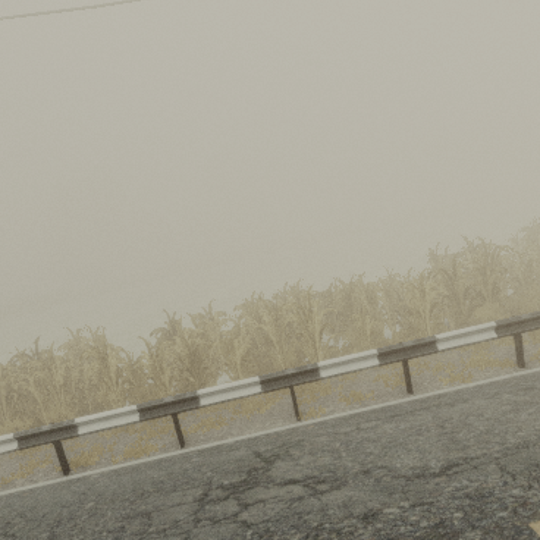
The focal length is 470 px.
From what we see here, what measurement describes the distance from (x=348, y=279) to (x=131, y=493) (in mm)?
22489

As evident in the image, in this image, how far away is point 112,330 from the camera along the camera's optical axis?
28.4 meters

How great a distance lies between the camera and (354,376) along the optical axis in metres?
9.49

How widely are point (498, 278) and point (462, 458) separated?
6.90 metres

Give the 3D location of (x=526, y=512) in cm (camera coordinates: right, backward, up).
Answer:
(235, -405, -224)

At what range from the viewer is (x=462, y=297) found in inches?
439

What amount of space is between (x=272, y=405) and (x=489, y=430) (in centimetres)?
421

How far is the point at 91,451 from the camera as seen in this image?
8482 mm

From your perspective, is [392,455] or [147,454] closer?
[392,455]

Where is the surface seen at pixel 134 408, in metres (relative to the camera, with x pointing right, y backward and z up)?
(-2.19, -7.34, -2.27)

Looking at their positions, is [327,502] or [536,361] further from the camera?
[536,361]

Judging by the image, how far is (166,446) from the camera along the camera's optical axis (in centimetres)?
793

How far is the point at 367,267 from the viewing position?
3135 centimetres

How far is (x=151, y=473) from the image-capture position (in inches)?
261

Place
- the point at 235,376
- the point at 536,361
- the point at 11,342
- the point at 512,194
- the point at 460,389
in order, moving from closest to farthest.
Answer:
the point at 460,389, the point at 536,361, the point at 235,376, the point at 11,342, the point at 512,194

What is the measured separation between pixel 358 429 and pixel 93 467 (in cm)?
457

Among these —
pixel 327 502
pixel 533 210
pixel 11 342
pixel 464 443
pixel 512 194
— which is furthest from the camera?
pixel 512 194

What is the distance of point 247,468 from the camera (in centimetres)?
609

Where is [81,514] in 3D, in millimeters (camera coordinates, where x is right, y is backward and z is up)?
(-2472, -5781, -3211)
